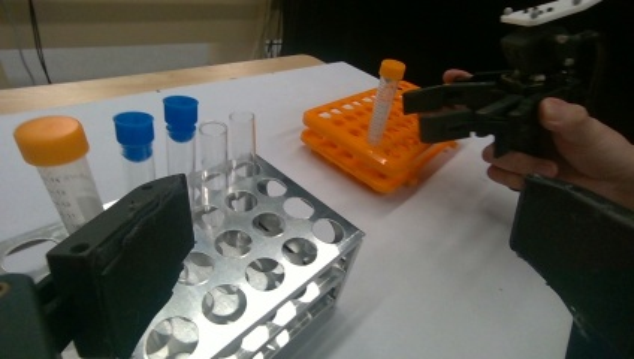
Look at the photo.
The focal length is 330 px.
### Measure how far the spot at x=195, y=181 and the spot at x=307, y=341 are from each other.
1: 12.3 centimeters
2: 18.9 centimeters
1

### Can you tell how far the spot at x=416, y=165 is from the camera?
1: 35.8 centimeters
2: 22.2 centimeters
1

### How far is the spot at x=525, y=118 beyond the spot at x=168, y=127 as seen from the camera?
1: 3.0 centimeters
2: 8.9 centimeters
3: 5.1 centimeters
2

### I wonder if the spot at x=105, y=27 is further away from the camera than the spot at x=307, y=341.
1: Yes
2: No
1

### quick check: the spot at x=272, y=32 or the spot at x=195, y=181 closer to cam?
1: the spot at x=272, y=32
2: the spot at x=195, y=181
2

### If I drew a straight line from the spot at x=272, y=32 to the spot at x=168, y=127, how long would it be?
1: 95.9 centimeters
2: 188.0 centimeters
2

